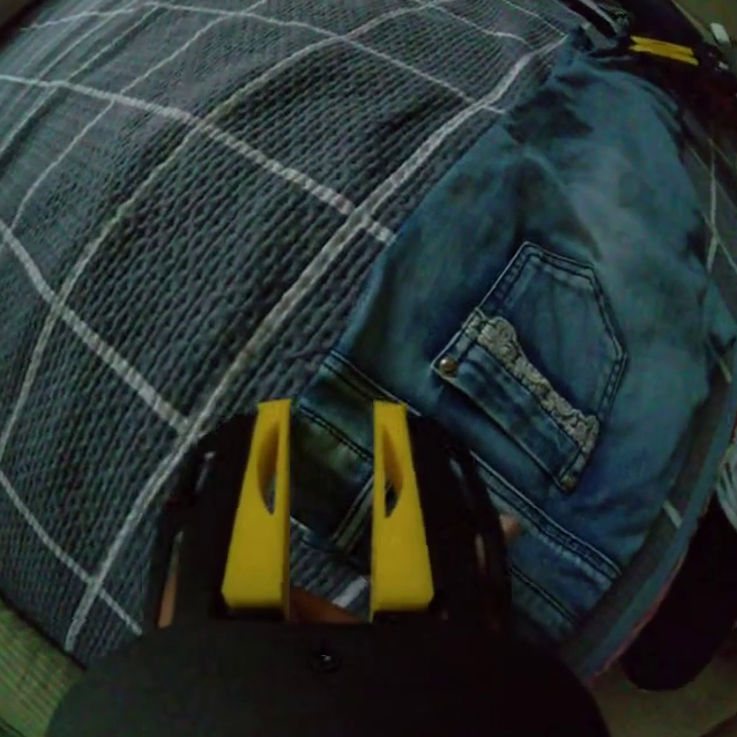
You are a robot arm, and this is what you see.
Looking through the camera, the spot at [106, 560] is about 9.2 inches away.
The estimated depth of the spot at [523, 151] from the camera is 11.0 inches.
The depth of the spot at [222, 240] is 10.7 inches.
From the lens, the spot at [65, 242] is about 10.2 inches away.
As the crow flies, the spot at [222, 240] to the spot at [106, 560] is 14.0 inches.
